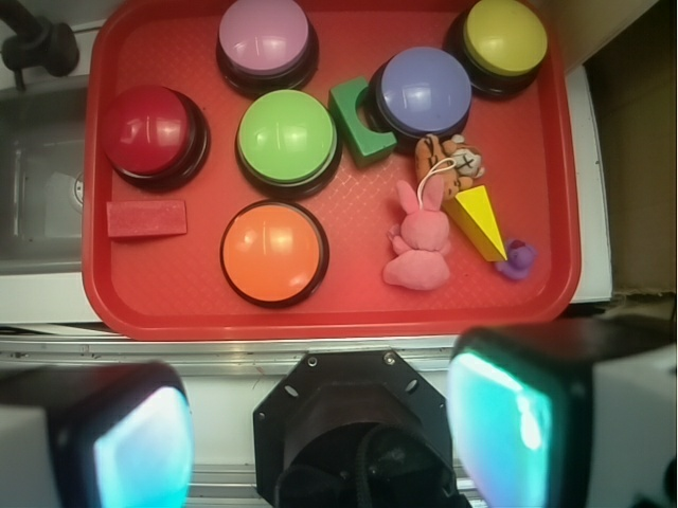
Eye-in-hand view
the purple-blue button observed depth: 10.3 inches
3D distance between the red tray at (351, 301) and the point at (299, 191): 3.9 inches
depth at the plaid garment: not in the image
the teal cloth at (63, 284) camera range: teal cloth not visible
